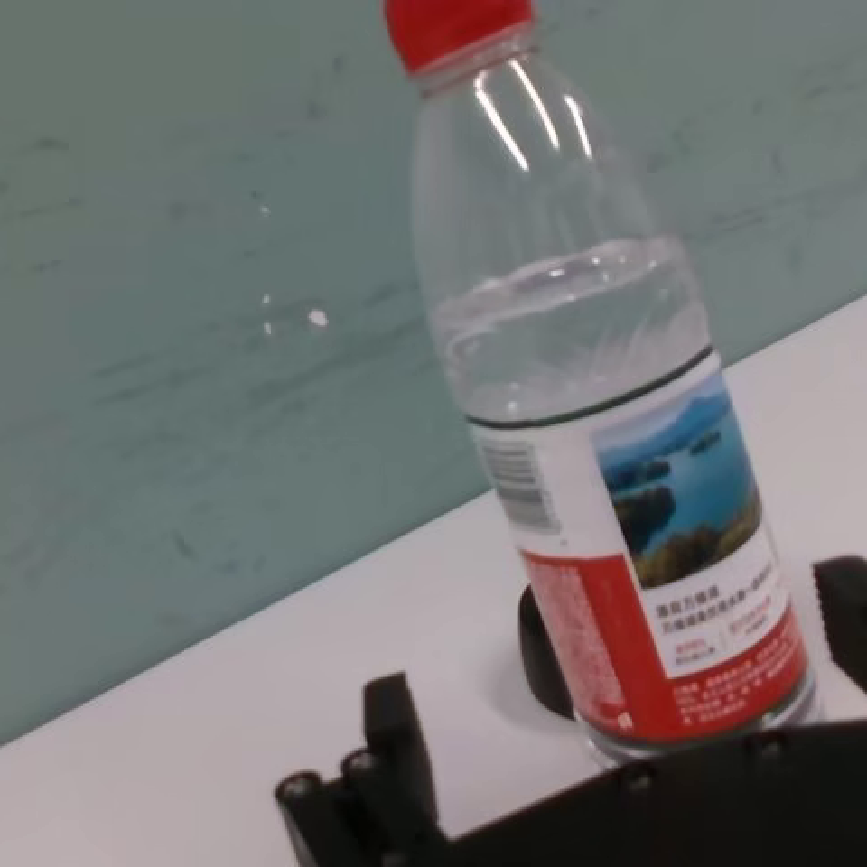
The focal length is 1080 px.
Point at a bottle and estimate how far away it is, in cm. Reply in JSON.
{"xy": [564, 306], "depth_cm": 23.8}
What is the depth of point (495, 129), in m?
0.240
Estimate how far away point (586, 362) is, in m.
0.241
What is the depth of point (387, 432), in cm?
56.0
